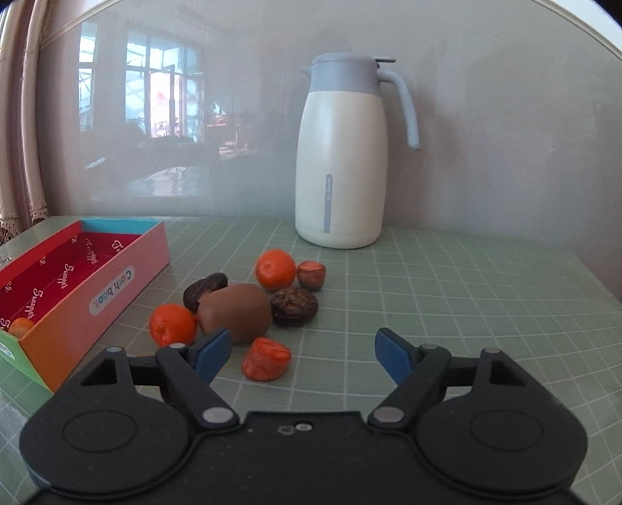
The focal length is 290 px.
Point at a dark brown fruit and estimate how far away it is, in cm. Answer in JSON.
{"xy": [294, 305], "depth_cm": 23.6}
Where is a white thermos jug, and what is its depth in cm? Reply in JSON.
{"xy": [342, 164], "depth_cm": 33.1}
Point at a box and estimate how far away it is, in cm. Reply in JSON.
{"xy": [74, 272], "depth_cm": 29.9}
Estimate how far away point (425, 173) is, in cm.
43.8
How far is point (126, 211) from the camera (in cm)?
55.4
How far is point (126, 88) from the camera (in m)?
0.430
